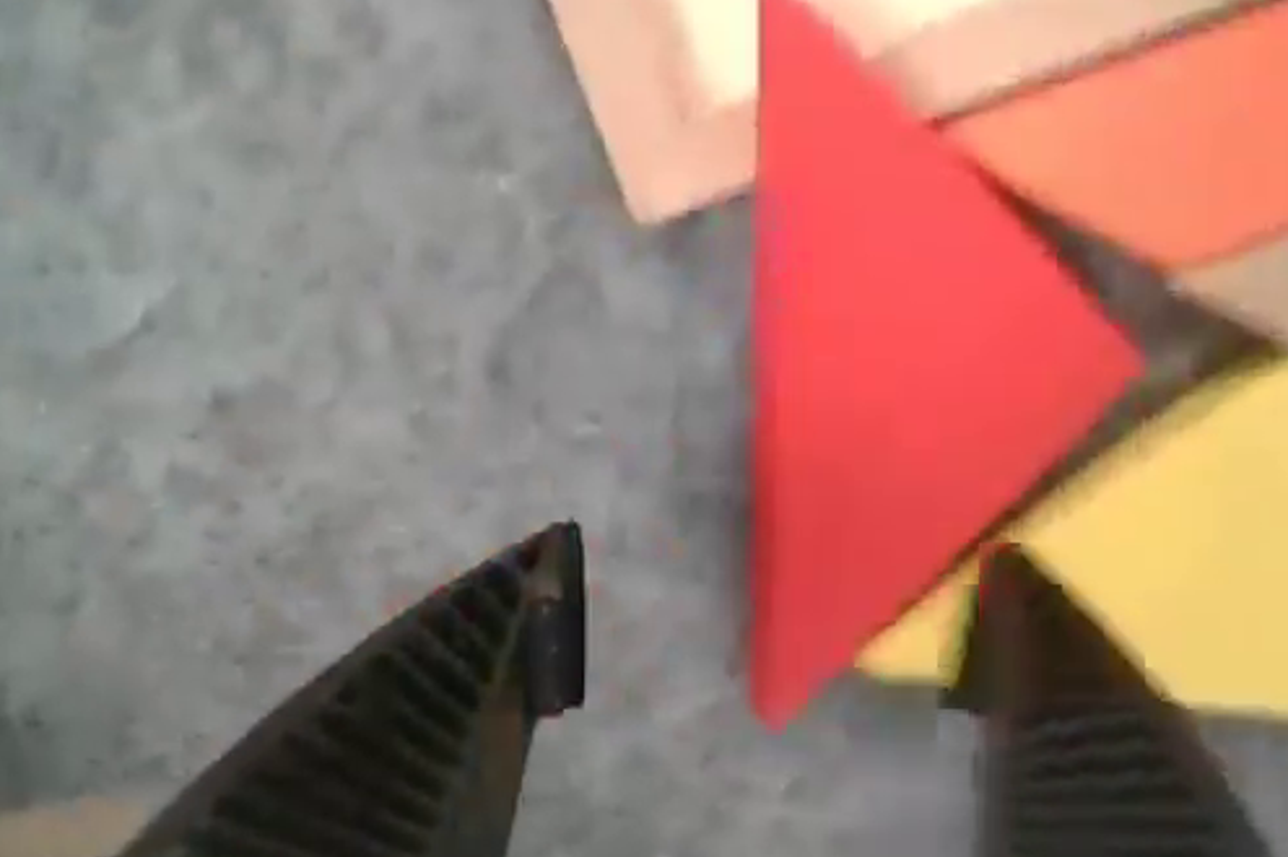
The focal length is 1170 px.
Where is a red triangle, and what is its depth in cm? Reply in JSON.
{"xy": [938, 362], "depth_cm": 13.7}
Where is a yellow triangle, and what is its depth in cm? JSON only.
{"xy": [1237, 544], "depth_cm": 14.8}
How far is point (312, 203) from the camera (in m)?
0.136
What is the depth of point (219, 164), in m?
0.134
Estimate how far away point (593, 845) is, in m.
0.168
